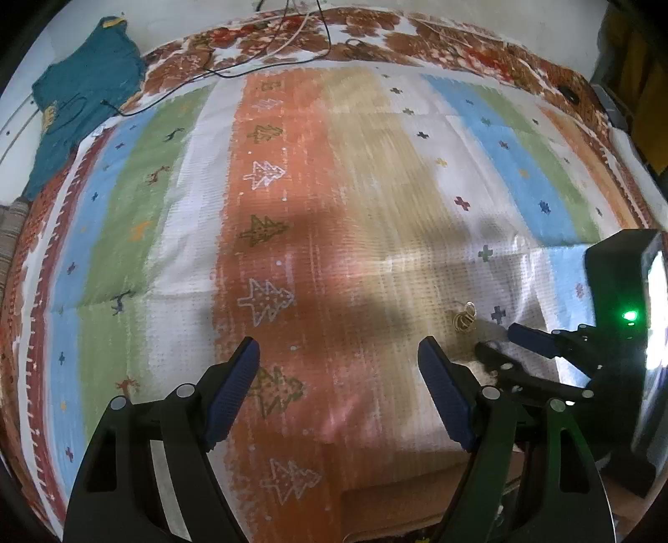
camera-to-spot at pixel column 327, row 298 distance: 190 mm.
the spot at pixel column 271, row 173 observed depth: 235 mm.
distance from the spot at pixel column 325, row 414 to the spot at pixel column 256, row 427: 48 mm.
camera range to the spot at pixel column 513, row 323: 179 mm.
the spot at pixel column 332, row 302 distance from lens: 189 mm.
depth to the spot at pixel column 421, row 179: 237 mm.
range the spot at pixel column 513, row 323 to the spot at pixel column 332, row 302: 155 mm.
